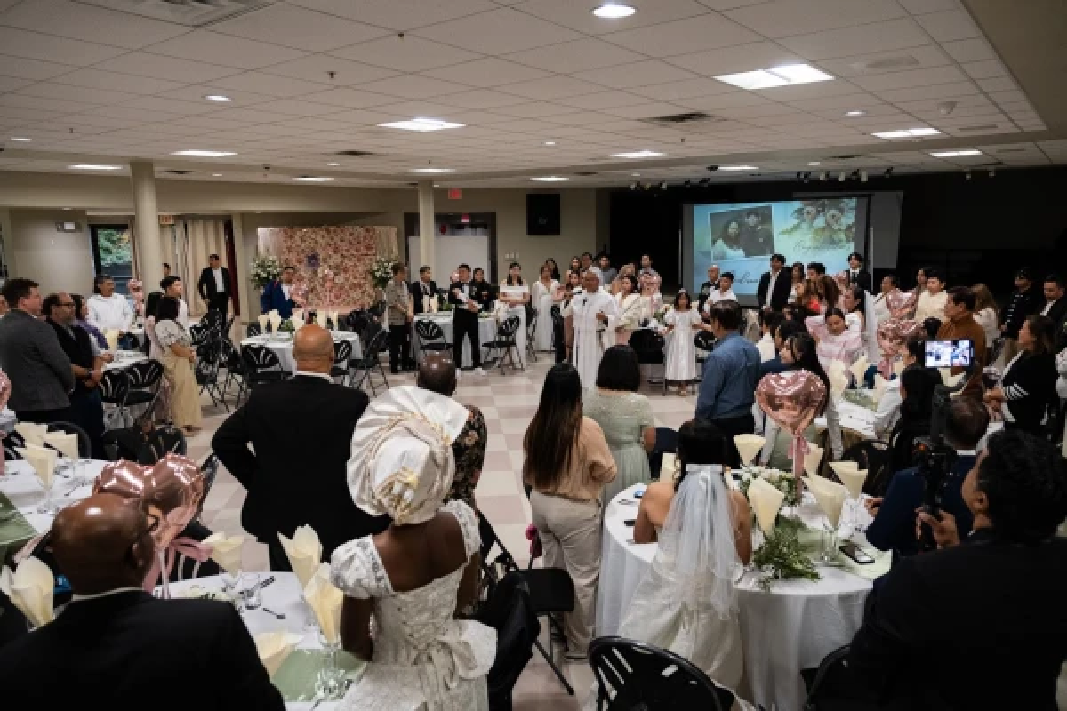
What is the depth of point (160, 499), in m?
2.170
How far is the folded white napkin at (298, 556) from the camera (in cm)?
226.6
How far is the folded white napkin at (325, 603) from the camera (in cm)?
210.5
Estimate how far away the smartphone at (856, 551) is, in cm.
283.6
